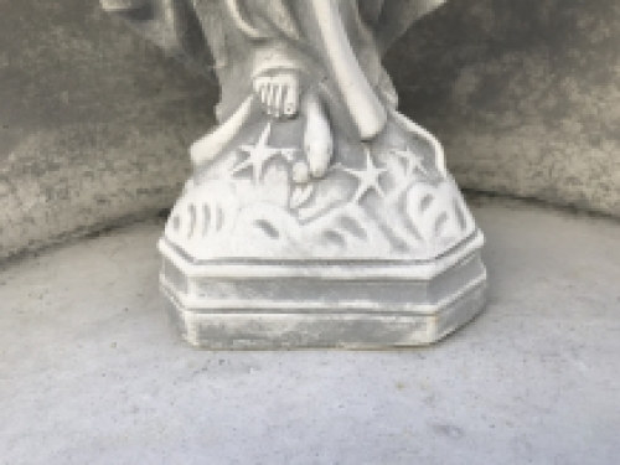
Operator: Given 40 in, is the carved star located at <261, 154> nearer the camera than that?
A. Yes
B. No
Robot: A.
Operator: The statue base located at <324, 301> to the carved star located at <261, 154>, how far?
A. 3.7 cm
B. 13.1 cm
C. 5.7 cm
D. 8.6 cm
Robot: D.
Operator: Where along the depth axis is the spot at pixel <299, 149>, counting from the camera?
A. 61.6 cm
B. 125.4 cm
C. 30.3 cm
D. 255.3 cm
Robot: A.
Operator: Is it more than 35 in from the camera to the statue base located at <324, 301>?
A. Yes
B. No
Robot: B.
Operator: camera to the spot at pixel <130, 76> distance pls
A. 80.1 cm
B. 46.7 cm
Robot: A.
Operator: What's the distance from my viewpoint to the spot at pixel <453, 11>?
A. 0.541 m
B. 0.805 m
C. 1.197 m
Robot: B.
